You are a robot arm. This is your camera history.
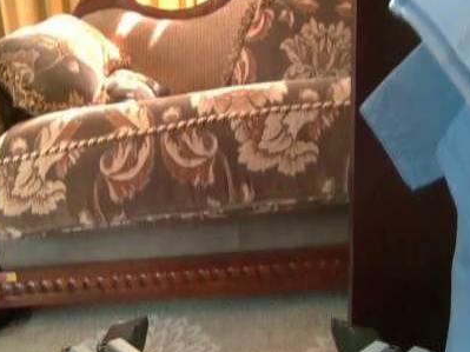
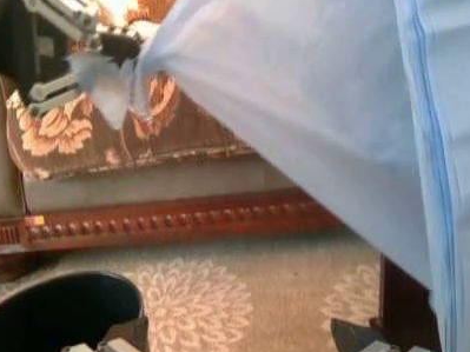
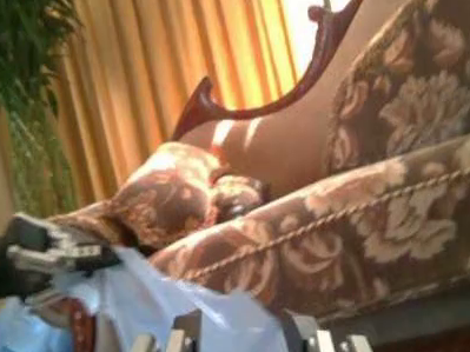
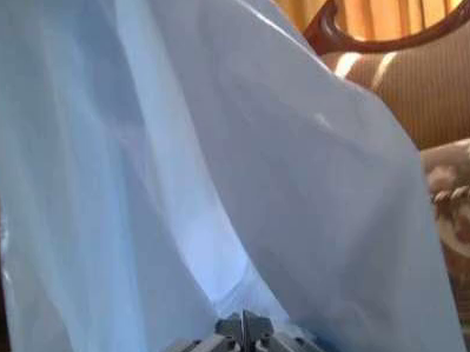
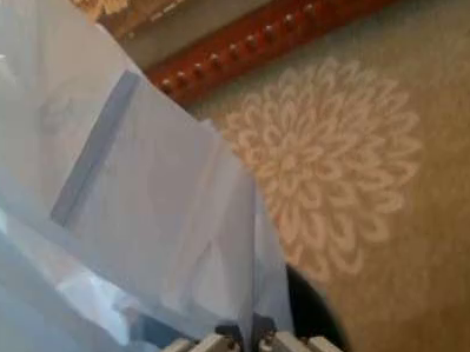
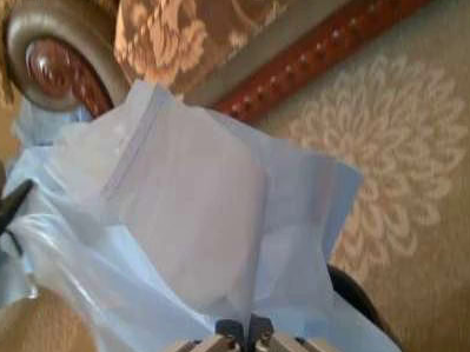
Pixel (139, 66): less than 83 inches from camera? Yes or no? yes
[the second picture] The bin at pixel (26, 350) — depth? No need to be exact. 19 inches from the camera.
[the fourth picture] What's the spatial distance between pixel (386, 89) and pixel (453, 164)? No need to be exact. Roughly 34 inches in a straight line.
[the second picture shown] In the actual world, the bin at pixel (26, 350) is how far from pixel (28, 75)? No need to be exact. The distance is about 13 inches.
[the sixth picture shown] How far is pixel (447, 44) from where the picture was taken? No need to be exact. Roughly 32 inches.
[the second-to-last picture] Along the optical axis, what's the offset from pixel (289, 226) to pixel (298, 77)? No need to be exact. Around 8 inches deeper.
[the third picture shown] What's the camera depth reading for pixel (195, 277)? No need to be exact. 38 inches.
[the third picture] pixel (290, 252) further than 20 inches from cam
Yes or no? yes
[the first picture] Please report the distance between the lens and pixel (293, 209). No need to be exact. Pixel (293, 209) sits about 36 inches away.
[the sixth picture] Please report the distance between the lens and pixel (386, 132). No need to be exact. Approximately 32 inches.
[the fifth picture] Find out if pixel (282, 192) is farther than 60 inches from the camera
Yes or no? no
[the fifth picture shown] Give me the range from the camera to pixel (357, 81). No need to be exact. Close to 30 inches.
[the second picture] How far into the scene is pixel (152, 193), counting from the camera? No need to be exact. Depth: 40 inches.
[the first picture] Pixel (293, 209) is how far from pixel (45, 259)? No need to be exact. Close to 26 inches.
